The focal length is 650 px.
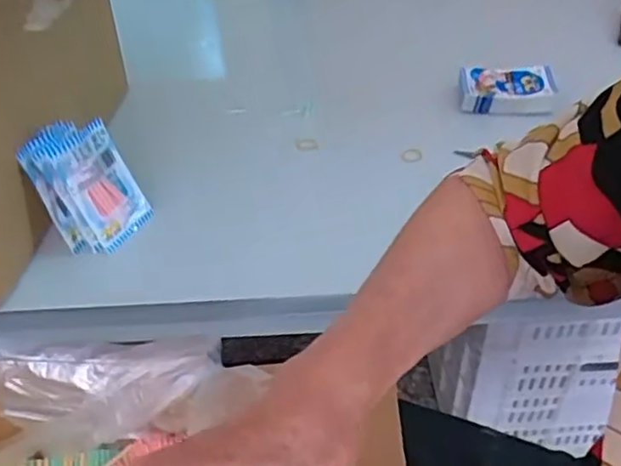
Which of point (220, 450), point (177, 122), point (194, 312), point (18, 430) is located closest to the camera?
point (220, 450)

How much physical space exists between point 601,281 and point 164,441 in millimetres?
354

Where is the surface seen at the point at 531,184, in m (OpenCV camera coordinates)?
(0.119, -0.026, 0.346)

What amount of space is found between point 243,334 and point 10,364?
20.6 cm

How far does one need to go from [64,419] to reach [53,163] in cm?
21.2

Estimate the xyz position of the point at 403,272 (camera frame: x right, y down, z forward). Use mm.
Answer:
(46, 20, 320)

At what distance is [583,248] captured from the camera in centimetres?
34.4

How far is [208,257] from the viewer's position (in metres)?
1.337

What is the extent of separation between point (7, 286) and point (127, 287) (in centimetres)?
64.5

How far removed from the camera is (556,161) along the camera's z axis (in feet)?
1.104

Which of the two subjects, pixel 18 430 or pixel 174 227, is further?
pixel 174 227

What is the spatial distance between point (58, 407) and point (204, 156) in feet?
2.340

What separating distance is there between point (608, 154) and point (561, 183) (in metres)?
0.030

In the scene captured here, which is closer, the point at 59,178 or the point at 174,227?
the point at 59,178

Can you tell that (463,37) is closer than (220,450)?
No

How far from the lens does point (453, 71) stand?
1.617 metres

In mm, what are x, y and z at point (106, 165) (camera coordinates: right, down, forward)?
(-187, -62, 598)

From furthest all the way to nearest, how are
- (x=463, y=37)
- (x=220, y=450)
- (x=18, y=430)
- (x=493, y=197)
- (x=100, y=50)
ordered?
(x=463, y=37) → (x=100, y=50) → (x=18, y=430) → (x=493, y=197) → (x=220, y=450)

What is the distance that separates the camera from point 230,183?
1.233 meters

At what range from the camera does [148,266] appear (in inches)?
47.05

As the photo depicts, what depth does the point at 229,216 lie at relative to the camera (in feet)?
4.265

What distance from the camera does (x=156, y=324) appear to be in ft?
1.979

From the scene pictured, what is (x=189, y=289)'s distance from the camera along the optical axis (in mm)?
1269
